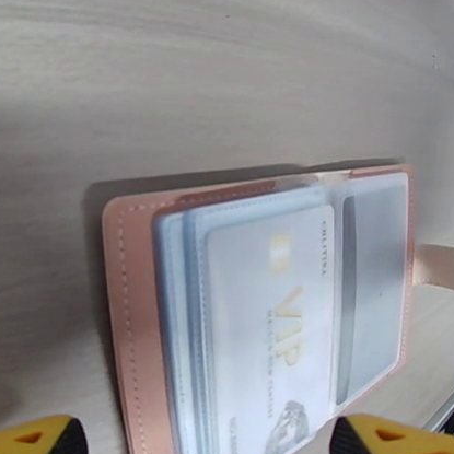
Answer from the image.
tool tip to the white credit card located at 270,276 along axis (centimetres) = 5.3
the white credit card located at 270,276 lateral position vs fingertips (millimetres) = right 21
